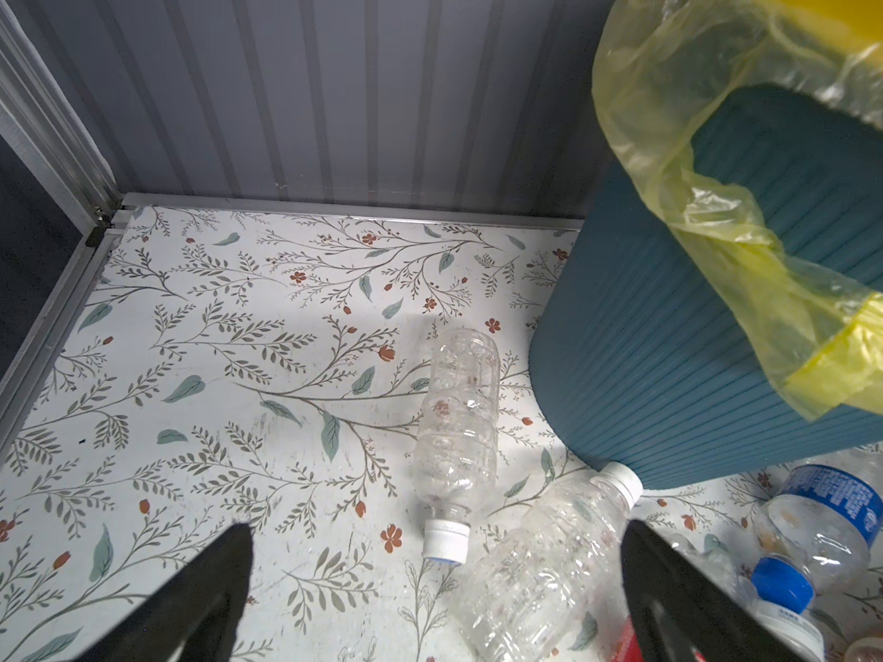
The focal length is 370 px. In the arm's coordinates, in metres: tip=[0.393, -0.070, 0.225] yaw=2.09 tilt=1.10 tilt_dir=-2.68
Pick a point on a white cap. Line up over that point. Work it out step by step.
White cap: pixel (443, 534)
Going straight down, the gripper lands at: (398, 594)
Offset right in the picture ~ 0.026 m
Offset up in the picture ~ 0.029 m
Picture right, in the arm's axes = (cos(yaw), sin(yaw)) = (cos(2.09), sin(2.09)) = (-0.496, 0.868)
Picture up, in the arm's axes = (-sin(yaw), cos(yaw)) = (-0.868, -0.496)
Move = offset right * picture right + offset up * picture up = 0.026 * (-0.496, 0.868) + 0.029 * (-0.868, -0.496) = (-0.038, 0.008) m
Target = tip + move = (0.393, -0.070) + (-0.038, 0.008) = (0.355, -0.062) m
Length of the move = sqrt((-0.038)**2 + 0.008**2) = 0.039 m
Lined up to begin with (within 0.02 m)? 0.039 >= 0.02, so no
